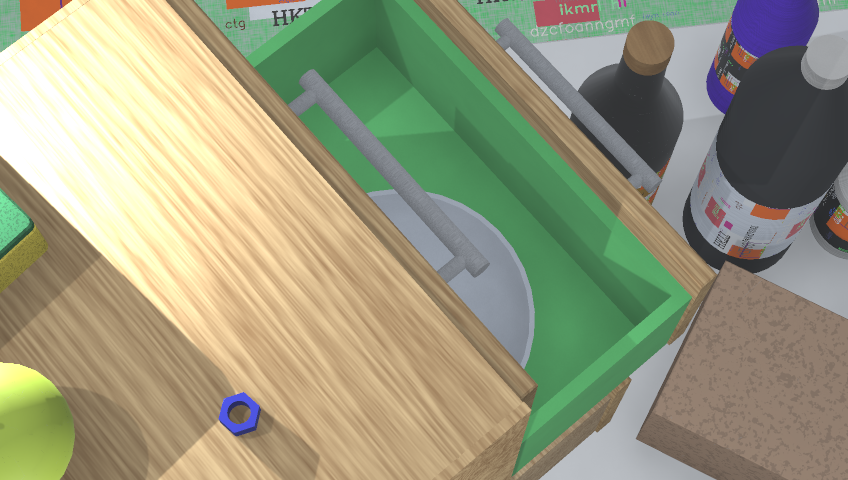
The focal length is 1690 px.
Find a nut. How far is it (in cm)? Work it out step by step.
Location: (233, 403)
Opposite edges: (220, 420), (259, 407)
Apparent size = sqrt((259 - 220)^2 + (420 - 407)^2) = 41 px
Actual size: about 1.8 cm
Distance = focal length * actual size / apparent size = 1690 * 1.8 / 41 = 74.2 cm
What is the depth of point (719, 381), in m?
1.187
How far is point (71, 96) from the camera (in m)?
0.788
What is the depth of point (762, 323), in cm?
120.1
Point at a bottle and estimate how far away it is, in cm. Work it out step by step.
Location: (772, 156)
Opposite edges: (720, 126), (835, 179)
Apparent size = sqrt((835 - 720)^2 + (179 - 126)^2) = 127 px
Actual size: about 8.4 cm
Distance = focal length * actual size / apparent size = 1690 * 8.4 / 127 = 111.8 cm
